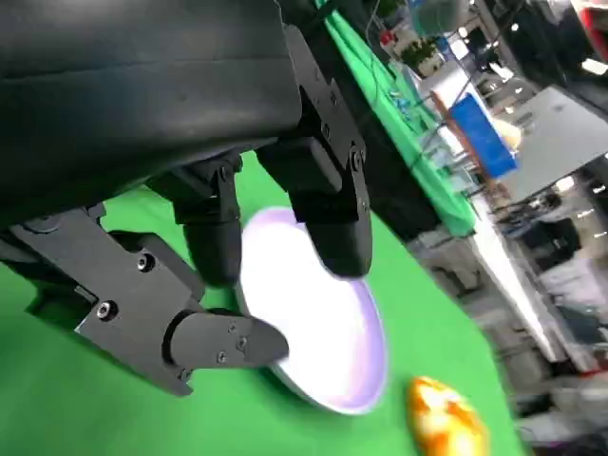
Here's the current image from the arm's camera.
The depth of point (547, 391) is 207.9 cm.
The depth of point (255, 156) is 44.7 cm.
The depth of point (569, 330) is 213.0 cm.
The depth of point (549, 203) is 435.0 cm.
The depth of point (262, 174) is 43.7 cm.
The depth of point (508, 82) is 485.5 cm.
